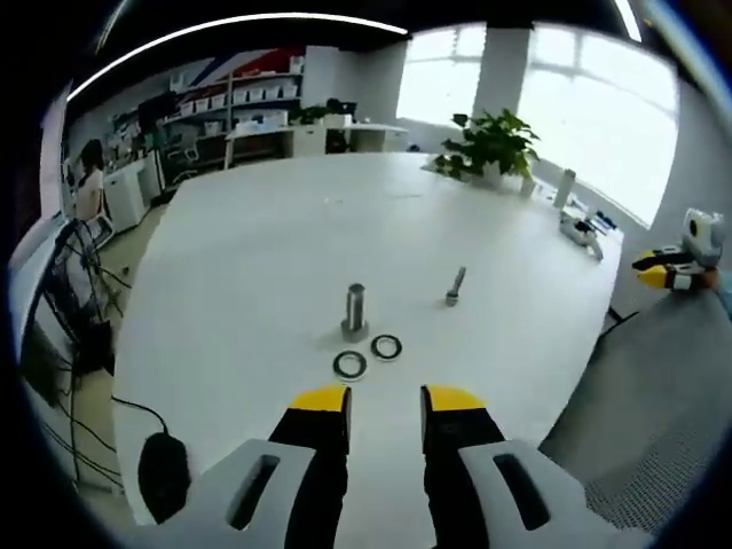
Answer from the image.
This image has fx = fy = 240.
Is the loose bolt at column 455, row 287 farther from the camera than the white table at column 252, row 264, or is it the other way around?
The white table, I'd say.
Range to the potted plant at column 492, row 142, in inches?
The depth is 29.2 in.
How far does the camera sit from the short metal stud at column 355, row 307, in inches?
Close to 9.6 in.
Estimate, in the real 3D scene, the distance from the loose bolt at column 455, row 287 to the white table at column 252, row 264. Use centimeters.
I get 31.3 cm.
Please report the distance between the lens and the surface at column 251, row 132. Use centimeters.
Its depth is about 240.6 cm.
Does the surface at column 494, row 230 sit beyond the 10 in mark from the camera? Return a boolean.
true
